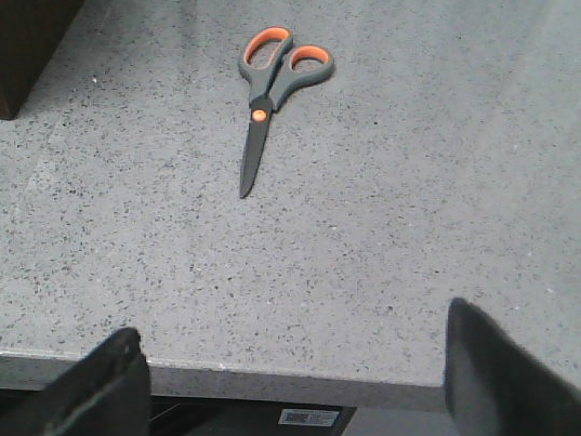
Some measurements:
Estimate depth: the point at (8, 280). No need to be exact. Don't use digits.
twelve inches
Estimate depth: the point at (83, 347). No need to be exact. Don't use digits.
eleven inches
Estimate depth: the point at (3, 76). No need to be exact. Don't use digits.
fourteen inches
